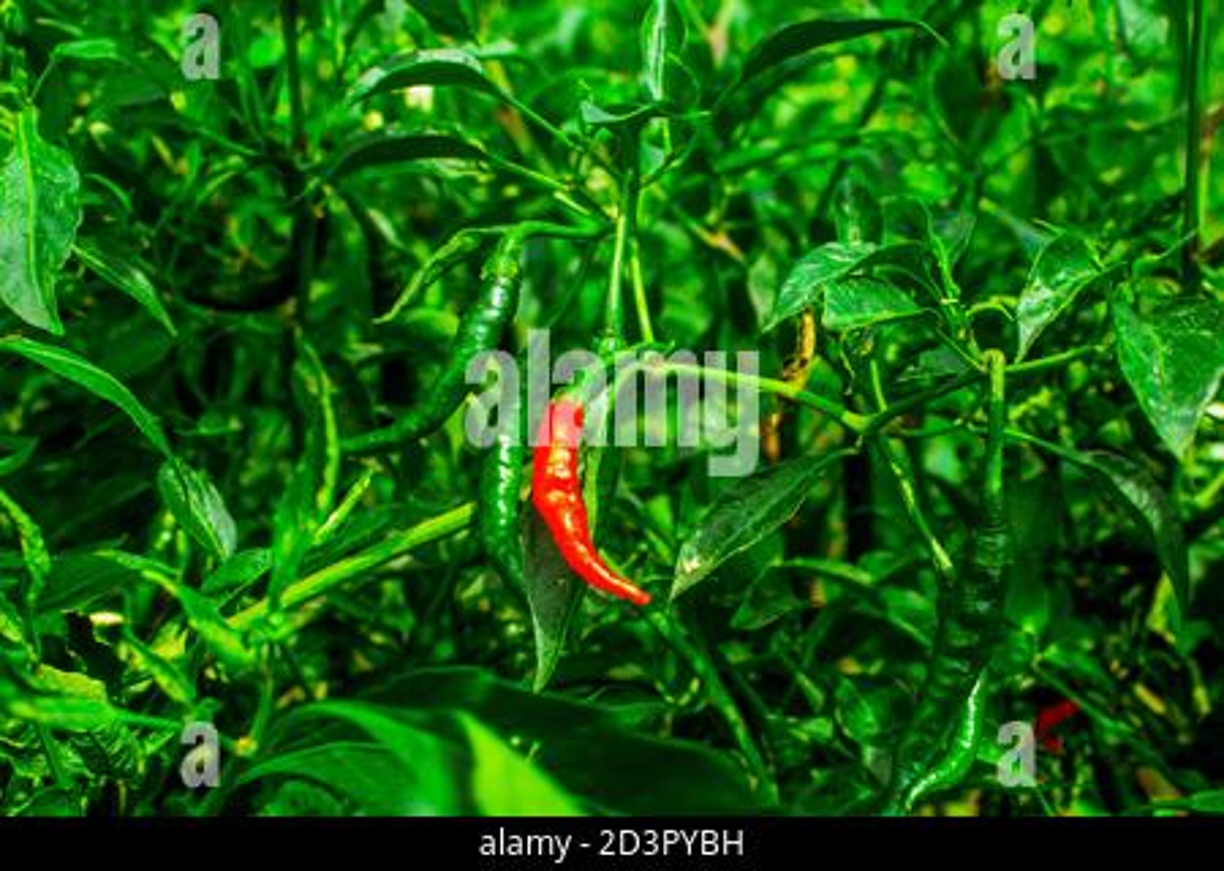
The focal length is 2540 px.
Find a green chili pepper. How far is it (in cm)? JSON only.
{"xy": [961, 641], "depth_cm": 72.1}
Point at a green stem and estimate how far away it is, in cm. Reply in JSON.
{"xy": [360, 562], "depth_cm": 72.3}
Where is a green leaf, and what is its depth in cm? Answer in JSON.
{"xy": [583, 744], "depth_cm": 63.0}
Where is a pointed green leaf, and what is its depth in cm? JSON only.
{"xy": [811, 39], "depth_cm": 74.9}
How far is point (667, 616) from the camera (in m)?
0.815
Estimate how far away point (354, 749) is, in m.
0.641
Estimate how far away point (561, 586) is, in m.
0.716
